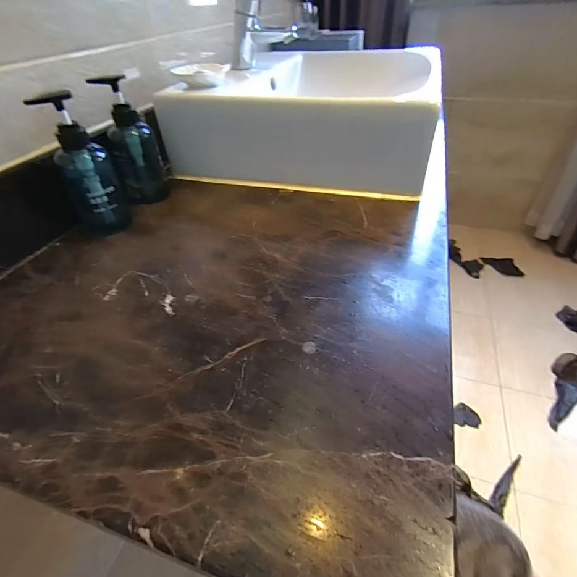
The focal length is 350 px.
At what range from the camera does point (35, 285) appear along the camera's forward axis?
0.39 meters

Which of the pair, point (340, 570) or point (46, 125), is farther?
point (46, 125)

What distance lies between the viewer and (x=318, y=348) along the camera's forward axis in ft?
1.01

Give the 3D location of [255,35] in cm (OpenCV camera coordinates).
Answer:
(-5.8, -44.4, 61.4)

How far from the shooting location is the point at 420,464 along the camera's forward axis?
230 millimetres

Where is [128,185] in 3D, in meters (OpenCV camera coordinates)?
(-0.232, -0.150, 0.507)

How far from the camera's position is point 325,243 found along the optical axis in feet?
1.41

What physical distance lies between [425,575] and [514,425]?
2.924 feet

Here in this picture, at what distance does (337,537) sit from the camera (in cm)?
20.1

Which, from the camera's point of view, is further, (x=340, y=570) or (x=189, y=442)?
(x=189, y=442)

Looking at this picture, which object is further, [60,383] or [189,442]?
[60,383]

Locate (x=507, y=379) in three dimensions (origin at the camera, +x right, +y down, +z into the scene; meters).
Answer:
(0.620, 0.256, 0.990)

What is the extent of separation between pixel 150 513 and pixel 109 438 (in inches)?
2.56

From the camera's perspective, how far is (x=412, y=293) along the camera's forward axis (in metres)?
0.35

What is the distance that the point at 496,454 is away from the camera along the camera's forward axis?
0.85m

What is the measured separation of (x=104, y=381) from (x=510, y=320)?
1196 millimetres

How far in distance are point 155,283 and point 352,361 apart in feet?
0.75

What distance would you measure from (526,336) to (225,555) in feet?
3.83

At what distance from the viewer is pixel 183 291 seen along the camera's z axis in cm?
37.3

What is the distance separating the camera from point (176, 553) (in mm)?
199

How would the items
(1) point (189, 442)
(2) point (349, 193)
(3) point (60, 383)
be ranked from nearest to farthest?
1. (1) point (189, 442)
2. (3) point (60, 383)
3. (2) point (349, 193)

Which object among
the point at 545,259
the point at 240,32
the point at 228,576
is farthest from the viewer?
the point at 545,259

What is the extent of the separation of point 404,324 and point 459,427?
0.74 m
